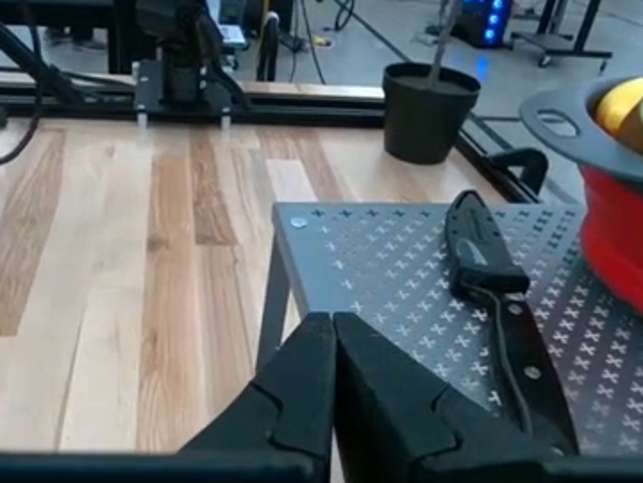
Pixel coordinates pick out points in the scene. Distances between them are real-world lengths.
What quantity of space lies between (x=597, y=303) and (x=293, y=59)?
3.77 meters

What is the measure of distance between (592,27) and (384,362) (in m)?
5.67

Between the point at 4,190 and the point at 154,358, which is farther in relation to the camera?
the point at 4,190

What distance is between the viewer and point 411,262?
30.0 centimetres

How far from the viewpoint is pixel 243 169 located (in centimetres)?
66.6

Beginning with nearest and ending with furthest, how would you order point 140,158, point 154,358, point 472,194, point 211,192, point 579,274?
point 579,274, point 472,194, point 154,358, point 211,192, point 140,158

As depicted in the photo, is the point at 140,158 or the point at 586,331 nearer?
the point at 586,331

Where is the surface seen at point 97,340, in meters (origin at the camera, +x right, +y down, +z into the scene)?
(-0.161, 0.071, 0.404)

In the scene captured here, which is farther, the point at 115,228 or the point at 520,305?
the point at 115,228

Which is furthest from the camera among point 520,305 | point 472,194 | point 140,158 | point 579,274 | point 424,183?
point 424,183

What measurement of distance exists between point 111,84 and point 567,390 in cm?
74.4

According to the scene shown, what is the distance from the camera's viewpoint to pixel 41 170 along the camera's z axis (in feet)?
1.95

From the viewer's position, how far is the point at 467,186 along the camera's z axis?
27.78 inches

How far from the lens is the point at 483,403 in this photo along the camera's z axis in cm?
22.2

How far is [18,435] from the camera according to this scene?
328 millimetres

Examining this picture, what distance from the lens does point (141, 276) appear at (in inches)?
18.60

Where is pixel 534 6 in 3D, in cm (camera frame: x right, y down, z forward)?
(186.3, -206.2, 520.7)

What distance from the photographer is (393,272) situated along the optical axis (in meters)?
0.29

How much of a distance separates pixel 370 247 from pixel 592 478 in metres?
0.27

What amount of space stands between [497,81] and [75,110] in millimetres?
3929

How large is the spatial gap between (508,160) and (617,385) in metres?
0.52

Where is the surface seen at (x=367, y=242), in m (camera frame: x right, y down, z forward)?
(0.023, 0.000, 0.309)

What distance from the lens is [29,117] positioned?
2.306 ft
